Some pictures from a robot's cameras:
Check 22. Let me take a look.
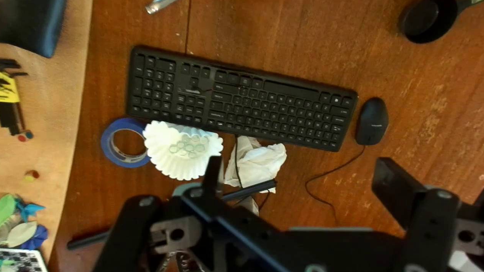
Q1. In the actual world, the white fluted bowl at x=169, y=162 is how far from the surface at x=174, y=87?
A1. approx 17 cm

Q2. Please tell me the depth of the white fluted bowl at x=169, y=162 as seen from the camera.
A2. It's about 60 cm away.

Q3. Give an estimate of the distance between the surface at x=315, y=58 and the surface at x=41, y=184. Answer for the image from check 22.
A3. 66 cm or so.

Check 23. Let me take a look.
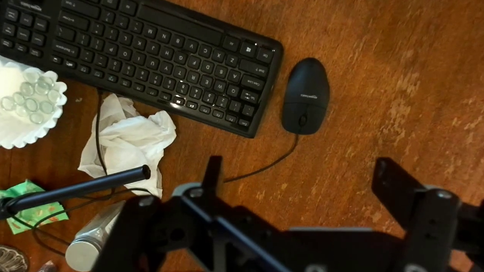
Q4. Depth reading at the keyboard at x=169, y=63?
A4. 37 cm, roughly.

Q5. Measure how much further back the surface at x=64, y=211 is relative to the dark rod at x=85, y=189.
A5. Approximately 6 cm.

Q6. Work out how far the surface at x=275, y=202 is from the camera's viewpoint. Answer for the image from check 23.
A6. Close to 44 cm.

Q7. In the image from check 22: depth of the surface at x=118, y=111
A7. Maybe 58 cm.

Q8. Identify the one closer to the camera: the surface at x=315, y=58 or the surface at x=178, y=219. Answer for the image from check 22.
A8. That would be the surface at x=178, y=219.

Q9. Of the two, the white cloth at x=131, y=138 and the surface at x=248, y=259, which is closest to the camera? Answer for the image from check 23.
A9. It's the surface at x=248, y=259.

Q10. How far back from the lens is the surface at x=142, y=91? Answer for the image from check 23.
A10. About 38 cm from the camera.

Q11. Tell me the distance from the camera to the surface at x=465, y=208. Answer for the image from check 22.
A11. That's 11 cm.

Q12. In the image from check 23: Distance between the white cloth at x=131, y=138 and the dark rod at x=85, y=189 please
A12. Looks like 9 cm.

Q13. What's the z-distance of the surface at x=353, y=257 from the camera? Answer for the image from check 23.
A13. Its depth is about 8 cm.

